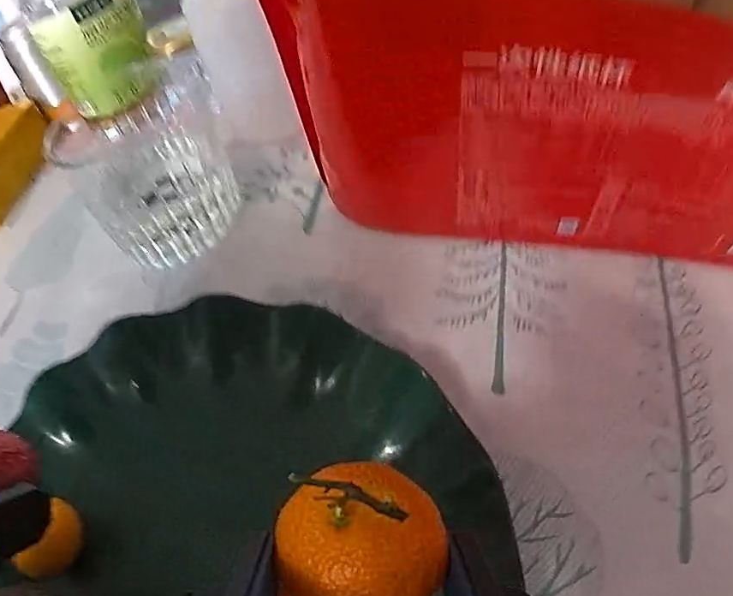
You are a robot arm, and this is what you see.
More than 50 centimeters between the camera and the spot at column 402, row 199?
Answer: no
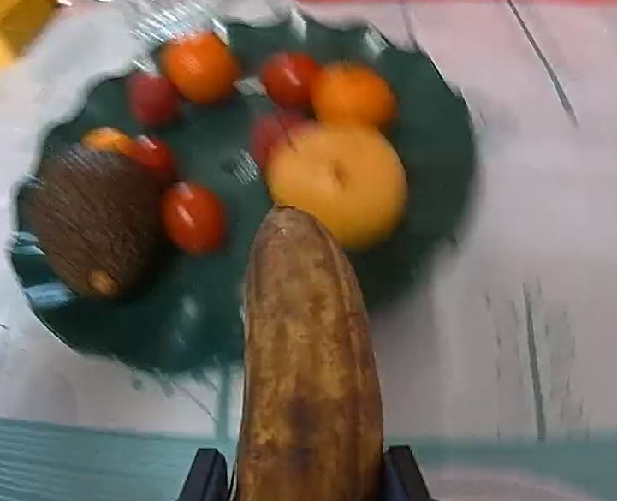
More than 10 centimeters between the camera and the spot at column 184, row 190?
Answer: yes
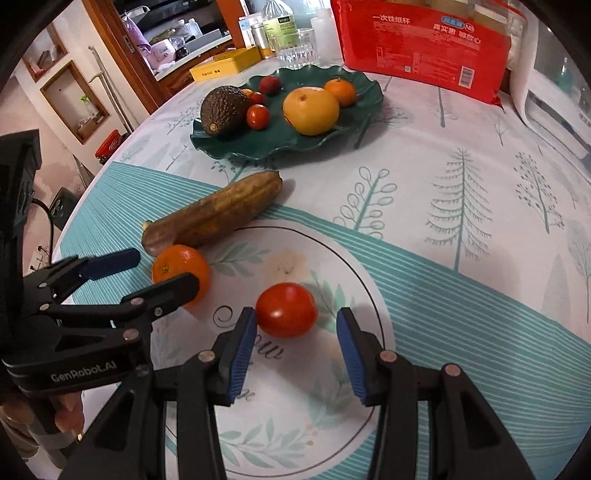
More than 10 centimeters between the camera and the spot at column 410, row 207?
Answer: yes
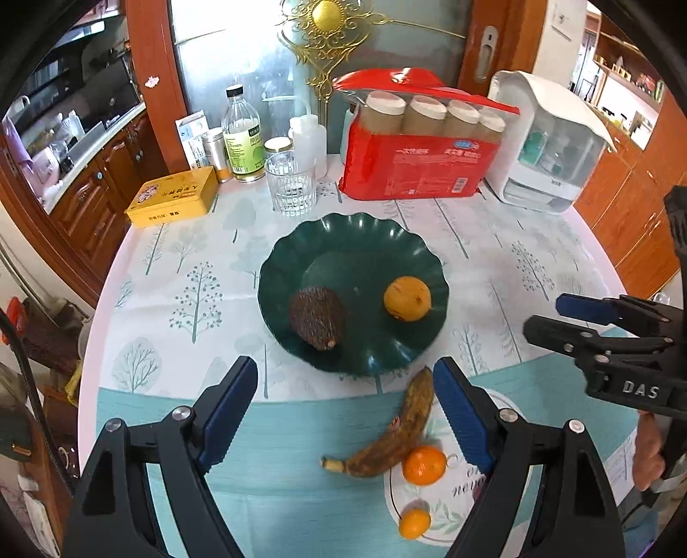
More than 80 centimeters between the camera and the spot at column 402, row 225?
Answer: no
